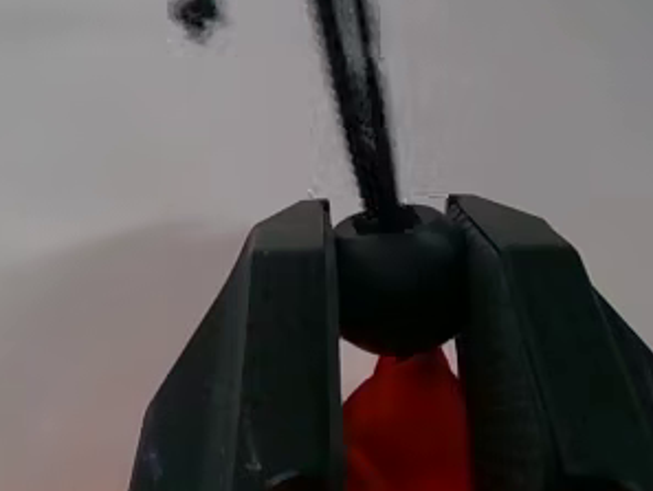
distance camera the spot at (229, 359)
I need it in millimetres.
Around 71 mm
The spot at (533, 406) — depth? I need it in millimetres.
Around 68 mm
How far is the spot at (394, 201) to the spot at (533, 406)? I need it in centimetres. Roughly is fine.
Around 3 cm
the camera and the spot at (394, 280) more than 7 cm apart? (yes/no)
Yes
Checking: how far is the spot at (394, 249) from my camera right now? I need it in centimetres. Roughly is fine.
Around 9 cm
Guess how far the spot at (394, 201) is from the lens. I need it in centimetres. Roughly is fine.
Around 10 cm
